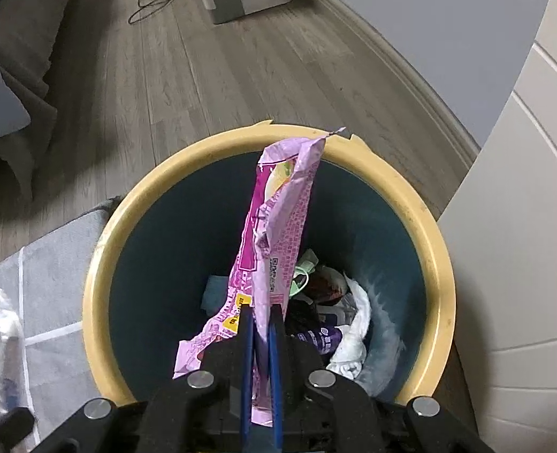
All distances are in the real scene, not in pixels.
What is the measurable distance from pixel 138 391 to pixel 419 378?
190 mm

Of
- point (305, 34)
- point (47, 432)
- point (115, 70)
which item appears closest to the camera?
point (47, 432)

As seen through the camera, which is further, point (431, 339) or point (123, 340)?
point (123, 340)

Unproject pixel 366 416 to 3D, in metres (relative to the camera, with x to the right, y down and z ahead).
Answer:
(0.020, 0.042, 0.063)

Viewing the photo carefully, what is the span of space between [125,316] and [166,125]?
1.667ft

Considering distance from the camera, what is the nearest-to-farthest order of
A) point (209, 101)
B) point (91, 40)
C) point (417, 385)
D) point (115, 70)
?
1. point (417, 385)
2. point (209, 101)
3. point (115, 70)
4. point (91, 40)

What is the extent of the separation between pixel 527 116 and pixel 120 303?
32.8 cm

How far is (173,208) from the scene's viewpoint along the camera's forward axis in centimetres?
26.9

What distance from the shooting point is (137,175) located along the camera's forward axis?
597 mm

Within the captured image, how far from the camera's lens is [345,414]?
64mm

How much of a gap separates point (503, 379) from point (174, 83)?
0.819m

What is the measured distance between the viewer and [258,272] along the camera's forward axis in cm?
10.9

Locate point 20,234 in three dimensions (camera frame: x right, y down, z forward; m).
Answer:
(-0.602, 0.014, 0.597)

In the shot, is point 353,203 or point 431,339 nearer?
point 431,339

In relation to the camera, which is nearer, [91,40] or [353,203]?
[353,203]

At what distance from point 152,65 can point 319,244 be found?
0.694m

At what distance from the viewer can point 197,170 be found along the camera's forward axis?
0.847ft

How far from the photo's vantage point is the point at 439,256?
0.191 metres

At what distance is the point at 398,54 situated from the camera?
52.9 cm

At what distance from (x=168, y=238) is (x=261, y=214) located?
0.623 feet

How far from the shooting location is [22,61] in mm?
577

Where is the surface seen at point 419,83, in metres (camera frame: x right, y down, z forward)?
(0.249, -0.251, 0.502)

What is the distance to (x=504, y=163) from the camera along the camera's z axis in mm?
207
